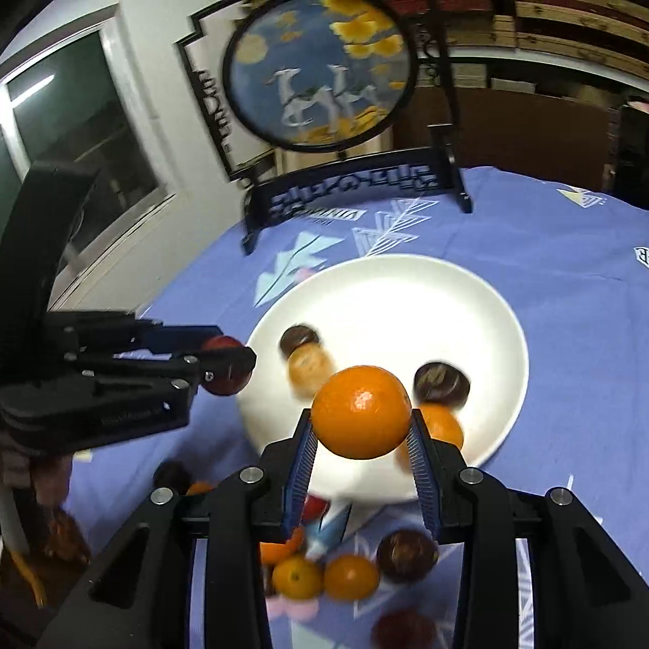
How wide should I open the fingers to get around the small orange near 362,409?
about 36 millimetres
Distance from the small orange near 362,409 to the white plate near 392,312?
about 224 millimetres
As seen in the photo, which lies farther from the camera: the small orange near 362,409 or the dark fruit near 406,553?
the dark fruit
